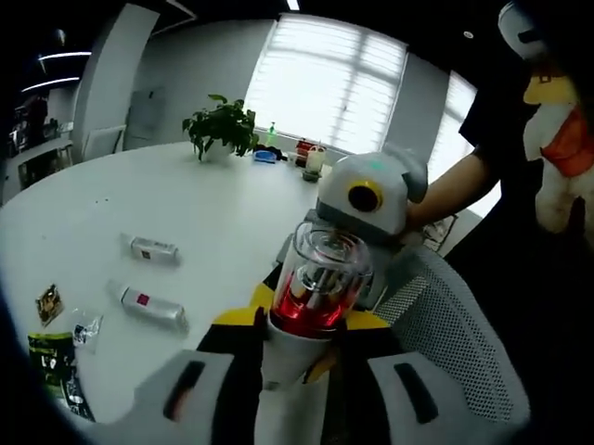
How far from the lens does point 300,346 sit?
8.6 cm

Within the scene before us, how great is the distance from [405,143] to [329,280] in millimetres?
2490

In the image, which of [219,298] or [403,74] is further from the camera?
[403,74]

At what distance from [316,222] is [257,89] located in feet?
8.385

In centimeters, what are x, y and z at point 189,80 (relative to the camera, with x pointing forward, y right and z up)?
(190.1, -158.7, 201.5)

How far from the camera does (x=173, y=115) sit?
2.113m

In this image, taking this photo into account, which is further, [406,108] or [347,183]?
[406,108]

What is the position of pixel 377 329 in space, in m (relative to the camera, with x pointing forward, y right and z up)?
(0.078, 0.037, -0.052)

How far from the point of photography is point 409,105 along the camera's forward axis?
5.927 ft

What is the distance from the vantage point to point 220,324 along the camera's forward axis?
0.083 meters

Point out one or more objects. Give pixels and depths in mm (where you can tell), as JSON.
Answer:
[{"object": "potted plant", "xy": [223, 125], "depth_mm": 737}, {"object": "grey mesh chair", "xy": [455, 334]}, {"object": "white table", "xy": [213, 204], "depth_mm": 486}, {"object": "white bottle", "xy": [316, 278], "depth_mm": 84}]

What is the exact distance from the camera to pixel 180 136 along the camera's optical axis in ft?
7.389

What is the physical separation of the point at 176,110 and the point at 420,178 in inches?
124.16

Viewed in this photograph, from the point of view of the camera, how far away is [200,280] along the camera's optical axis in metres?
0.259

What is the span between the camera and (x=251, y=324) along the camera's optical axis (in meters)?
0.086

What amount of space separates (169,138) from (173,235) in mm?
2889

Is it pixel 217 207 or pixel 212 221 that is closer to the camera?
pixel 212 221

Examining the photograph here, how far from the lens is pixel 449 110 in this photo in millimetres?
1707
